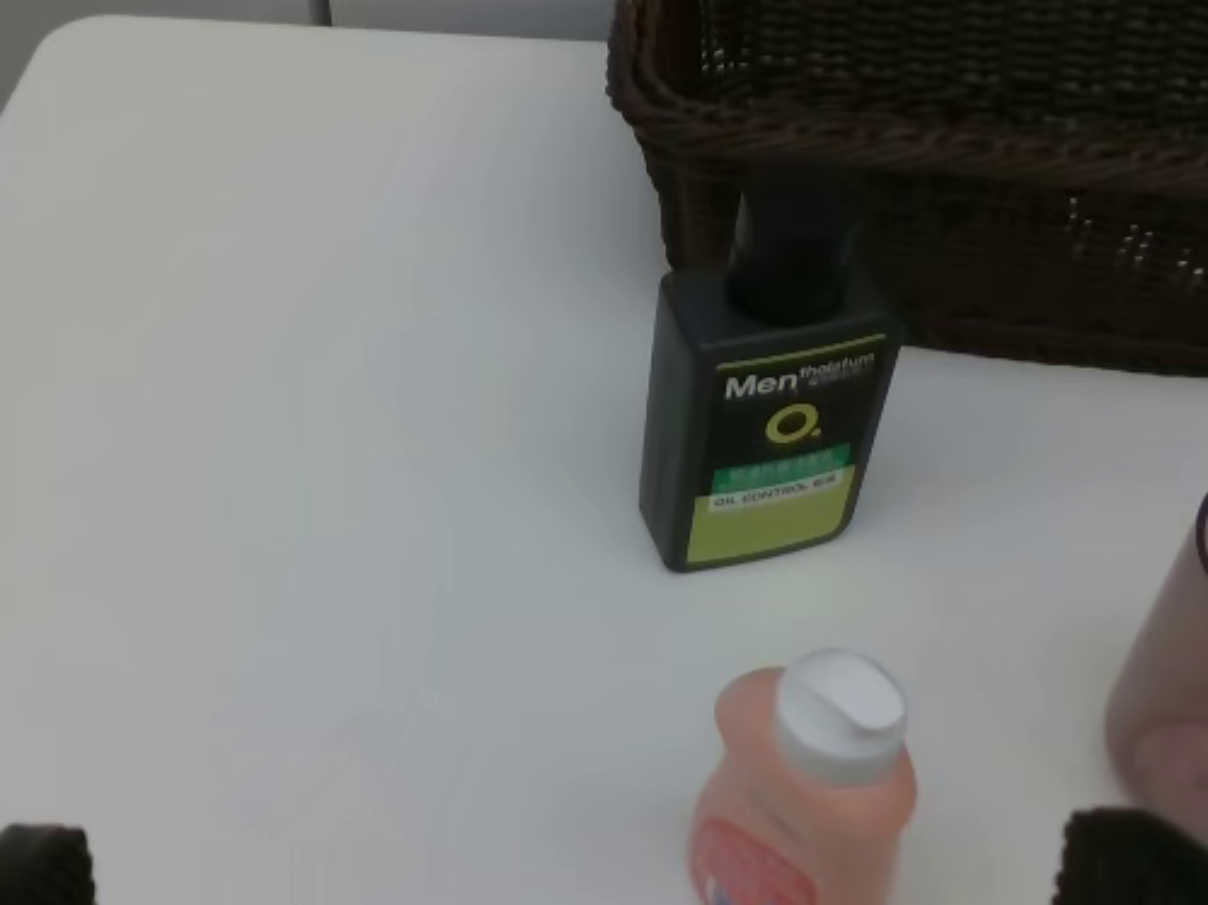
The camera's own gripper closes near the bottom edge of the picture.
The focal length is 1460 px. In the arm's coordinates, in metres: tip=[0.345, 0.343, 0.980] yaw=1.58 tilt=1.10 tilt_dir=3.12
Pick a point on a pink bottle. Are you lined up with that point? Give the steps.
Pink bottle: pixel (804, 828)
Spot straight below the gripper: below the picture
Error right in the picture: about 0.072 m
Error up in the picture: about 0.104 m
Picture right, in the arm's axes = (cos(yaw), sin(yaw)) = (cos(1.58), sin(1.58)) = (-0.009, 1.000)
Picture up, in the arm's axes = (-sin(yaw), cos(yaw)) = (-1.000, -0.009)
Move = error right * picture right + error up * picture up = 0.072 * (-0.009, 1.000) + 0.104 * (-1.000, -0.009) = (-0.105, 0.071) m
Goal = tip + move = (0.345, 0.343) + (-0.105, 0.071) = (0.240, 0.414) m
Length of the move = sqrt((-0.105)^2 + 0.071^2) = 0.127 m
Lined up (within 0.02 m)? 0.127 >= 0.02, so no
